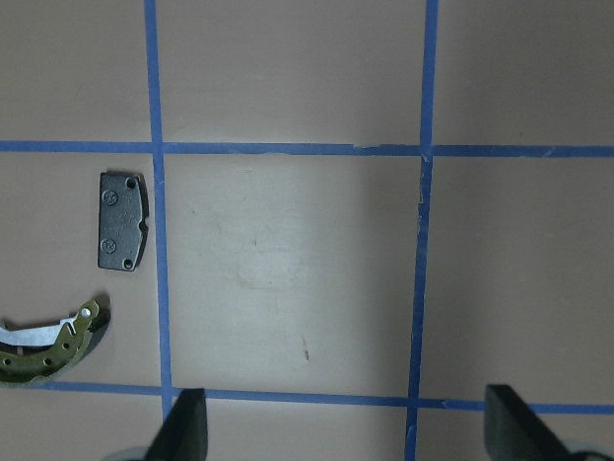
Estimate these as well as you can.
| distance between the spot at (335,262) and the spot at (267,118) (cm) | 14 |
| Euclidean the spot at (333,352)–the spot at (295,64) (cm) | 27 |
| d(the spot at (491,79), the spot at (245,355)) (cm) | 33 |
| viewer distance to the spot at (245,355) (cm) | 44 |
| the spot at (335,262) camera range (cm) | 42 |
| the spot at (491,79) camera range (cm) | 39 |
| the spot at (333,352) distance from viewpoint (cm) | 44 |
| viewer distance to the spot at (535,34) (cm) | 38 |
